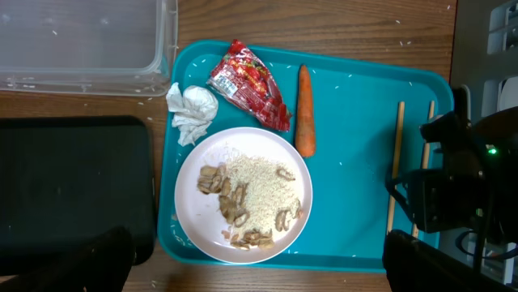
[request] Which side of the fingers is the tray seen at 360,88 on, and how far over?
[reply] Right 15.0 cm.
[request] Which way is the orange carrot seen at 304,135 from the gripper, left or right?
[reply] Right.
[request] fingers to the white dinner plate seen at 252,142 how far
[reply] 27.2 cm.
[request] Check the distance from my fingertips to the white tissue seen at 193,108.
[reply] 26.4 cm.
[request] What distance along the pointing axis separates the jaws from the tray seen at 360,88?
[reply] 31.8 cm.
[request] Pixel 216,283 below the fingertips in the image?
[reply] Yes.
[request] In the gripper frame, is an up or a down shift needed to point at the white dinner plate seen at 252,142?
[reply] Down.
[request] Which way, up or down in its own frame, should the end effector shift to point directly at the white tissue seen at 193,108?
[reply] Down.
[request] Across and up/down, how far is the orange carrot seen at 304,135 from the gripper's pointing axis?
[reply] Right 6.1 cm / down 7.0 cm.
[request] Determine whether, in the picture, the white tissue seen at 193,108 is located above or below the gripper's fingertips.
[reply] Above.
